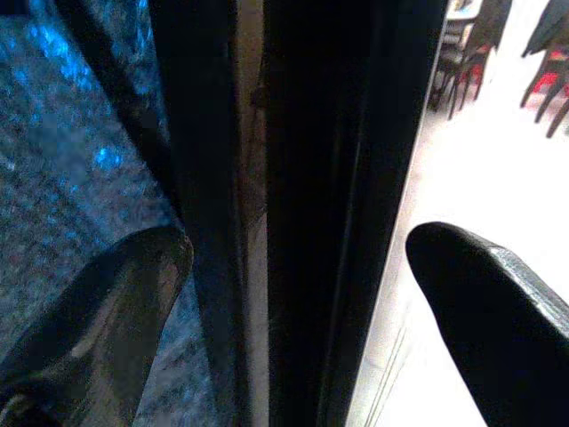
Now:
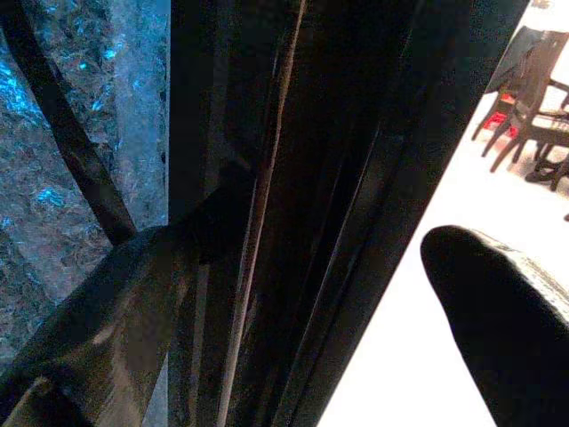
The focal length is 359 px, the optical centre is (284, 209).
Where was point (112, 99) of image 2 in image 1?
moved
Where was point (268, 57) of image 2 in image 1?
moved
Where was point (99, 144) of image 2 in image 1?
moved
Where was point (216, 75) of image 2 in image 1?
moved
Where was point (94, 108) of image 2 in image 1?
moved
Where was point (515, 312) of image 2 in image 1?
on the gripper
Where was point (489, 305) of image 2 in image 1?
on the gripper
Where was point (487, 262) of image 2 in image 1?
on the gripper
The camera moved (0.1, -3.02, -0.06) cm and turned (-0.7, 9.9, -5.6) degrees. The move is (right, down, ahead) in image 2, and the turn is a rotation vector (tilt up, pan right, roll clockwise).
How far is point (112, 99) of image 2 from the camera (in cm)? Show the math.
Same point in image 1: it moved, so can't triangulate
Estimated depth ~ 9.3 cm
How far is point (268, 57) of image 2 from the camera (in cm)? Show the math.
Same point in image 1: it moved, so can't triangulate
Estimated depth ~ 7.8 cm
